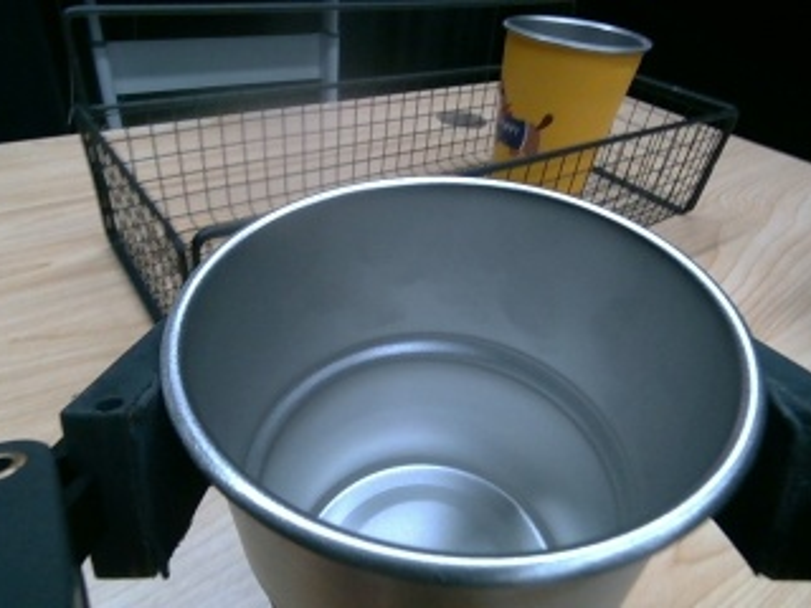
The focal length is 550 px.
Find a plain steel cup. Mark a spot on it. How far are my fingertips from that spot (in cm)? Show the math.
Where the fingertips would meet: pixel (429, 341), depth ≈ 11.4 cm
Plain steel cup: pixel (462, 391), depth ≈ 11.9 cm
Ahead = object depth - fingertip depth = 11.9 - 11.4 = 0.5 cm
Right of the fingertips ≈ 0.8 cm
Down from the fingertips ≈ 1.1 cm
Straight-line distance = √(ahead² + right² + down²) = √(0.5² + 0.8² + 1.1²) = 1.4 cm
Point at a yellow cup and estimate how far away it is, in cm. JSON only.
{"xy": [571, 57], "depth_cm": 29.0}
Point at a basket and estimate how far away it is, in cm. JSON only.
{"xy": [206, 158], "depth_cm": 41.0}
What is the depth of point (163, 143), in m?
0.427
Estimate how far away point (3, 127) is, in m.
1.418
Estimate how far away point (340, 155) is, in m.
0.435
